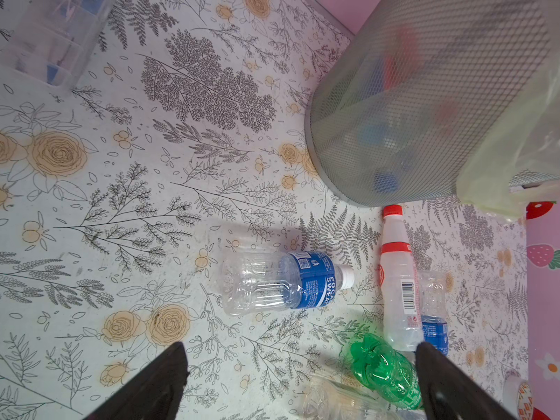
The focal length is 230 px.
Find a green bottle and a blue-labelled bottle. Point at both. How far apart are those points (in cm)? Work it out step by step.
Green bottle: at (384, 371), depth ≈ 30.5 cm
Blue-labelled bottle: at (293, 282), depth ≈ 25.0 cm
Gap in the image plane ≈ 16.8 cm
Depth gap = 30.5 - 25.0 = 5.5 cm
Total distance = √(gap in the image plane² + depth gap²) = √(16.8² + 5.5²) = 17.7 cm
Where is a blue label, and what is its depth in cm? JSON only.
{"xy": [316, 266], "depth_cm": 26.9}
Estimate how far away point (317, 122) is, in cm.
32.3
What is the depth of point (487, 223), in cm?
58.7
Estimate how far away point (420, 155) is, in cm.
22.2
